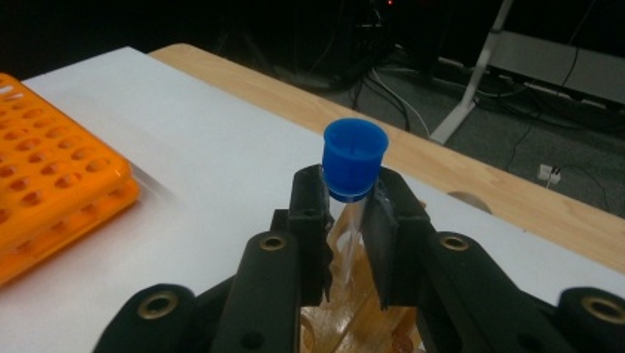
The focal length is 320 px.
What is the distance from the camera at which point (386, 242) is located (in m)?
0.079

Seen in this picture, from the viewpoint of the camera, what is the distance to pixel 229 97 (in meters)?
0.420

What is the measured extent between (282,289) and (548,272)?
0.914 ft

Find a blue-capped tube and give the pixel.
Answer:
(355, 157)

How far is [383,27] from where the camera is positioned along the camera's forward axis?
1.771 metres

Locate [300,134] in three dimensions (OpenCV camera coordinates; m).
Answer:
(-0.013, -0.048, 0.367)

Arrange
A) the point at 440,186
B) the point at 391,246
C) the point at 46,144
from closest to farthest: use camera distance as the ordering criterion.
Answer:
the point at 391,246 < the point at 46,144 < the point at 440,186

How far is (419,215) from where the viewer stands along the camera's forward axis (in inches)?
2.93

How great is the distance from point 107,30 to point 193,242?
110.6 cm

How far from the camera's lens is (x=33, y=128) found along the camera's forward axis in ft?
0.915

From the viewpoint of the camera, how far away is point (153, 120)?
377 mm

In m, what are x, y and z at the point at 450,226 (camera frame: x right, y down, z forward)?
(0.120, 0.043, 0.280)

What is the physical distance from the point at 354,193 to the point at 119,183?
0.231 meters

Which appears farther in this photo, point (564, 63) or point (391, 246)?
point (564, 63)

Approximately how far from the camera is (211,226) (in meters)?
0.271

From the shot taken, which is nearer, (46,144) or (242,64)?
(46,144)

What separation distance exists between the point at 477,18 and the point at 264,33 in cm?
117.4

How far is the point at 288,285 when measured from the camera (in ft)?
0.187
